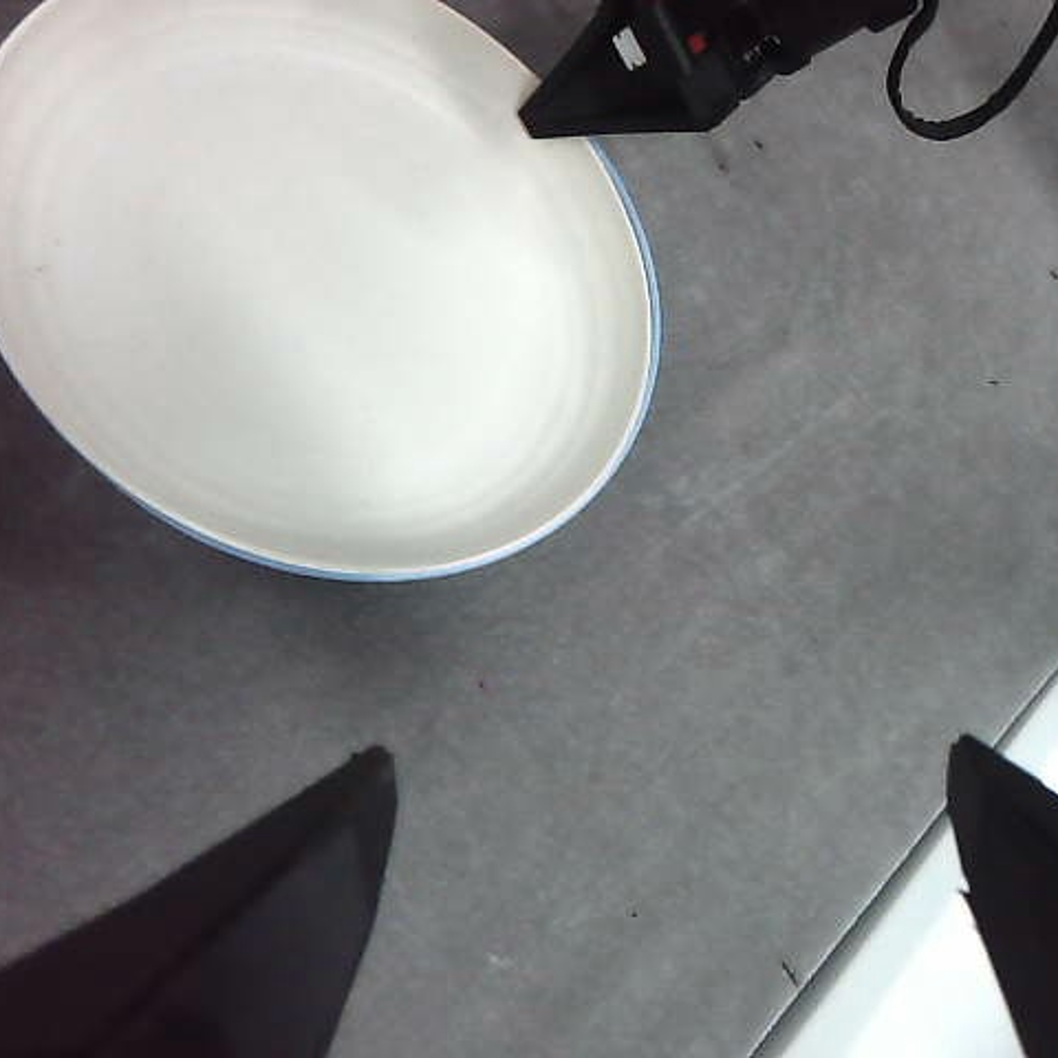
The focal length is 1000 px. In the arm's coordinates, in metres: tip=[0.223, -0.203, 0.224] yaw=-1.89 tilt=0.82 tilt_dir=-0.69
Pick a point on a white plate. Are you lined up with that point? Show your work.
White plate: at (338, 318)
Where the gripper would land if lowered straight down: (431, 874)
Error right in the picture ≈ -0.049 m
Error up in the picture ≈ 0.166 m
Picture right, in the arm's axes = (cos(yaw), sin(yaw)) = (cos(-1.89), sin(-1.89)) = (-0.314, -0.949)
Picture up, in the arm's axes = (-sin(yaw), cos(yaw)) = (0.949, -0.314)
Move = error right × picture right + error up × picture up = -0.049 × (-0.314, -0.949) + 0.166 × (0.949, -0.314) = (0.173, -0.006) m
New position = tip + move = (0.223, -0.203) + (0.173, -0.006) = (0.396, -0.209) m
Length of the move = √(0.173² + (-0.006)²) = 0.173 m
Lined up (within 0.02 m)? 0.173 ≥ 0.02, so no
